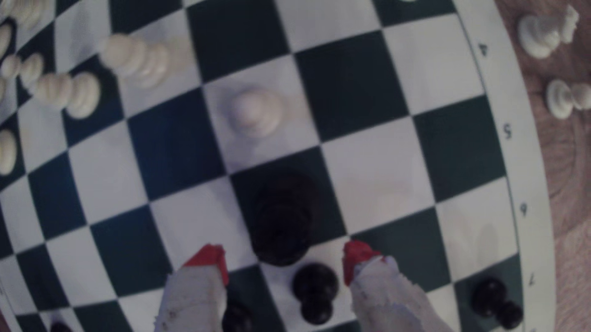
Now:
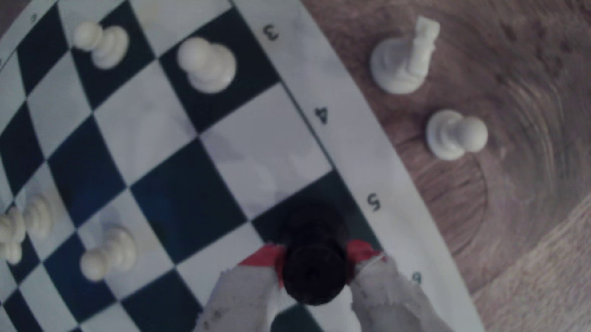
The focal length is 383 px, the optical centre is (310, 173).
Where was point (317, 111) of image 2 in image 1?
[480, 45]
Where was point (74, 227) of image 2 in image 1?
[202, 82]
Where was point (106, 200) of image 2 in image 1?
[260, 60]
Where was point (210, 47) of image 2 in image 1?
out of view
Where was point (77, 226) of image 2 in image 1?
[206, 81]
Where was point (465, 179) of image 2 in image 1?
[564, 138]
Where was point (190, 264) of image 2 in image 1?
[340, 145]
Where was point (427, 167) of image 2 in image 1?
[543, 118]
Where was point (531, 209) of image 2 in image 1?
out of view
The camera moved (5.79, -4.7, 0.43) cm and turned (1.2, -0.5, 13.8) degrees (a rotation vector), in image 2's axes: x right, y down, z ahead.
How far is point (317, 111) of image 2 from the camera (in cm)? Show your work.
Match in image 1: (480, 45)
Lens distortion: too large to triangulate
Estimated depth ≈ 13.9 cm
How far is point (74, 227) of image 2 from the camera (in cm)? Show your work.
Match in image 1: (202, 82)
Lens distortion: too large to triangulate
Estimated depth ≈ 13.9 cm
